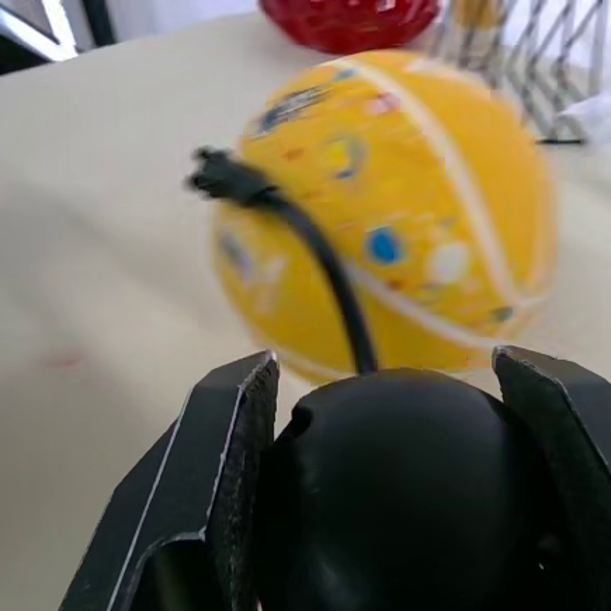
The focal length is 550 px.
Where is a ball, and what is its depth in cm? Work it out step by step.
Pixel: (315, 28)
Endpoints: (278, 26), (427, 26)
Span in the image = 427 - 278 = 149 px
Physical span: about 19.3 cm
Depth = focal length * physical span / span in the image = 550 * 19.3 / 149 = 71.2 cm
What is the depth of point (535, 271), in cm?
24.9
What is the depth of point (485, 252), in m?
0.226
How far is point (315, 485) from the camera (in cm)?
7.2
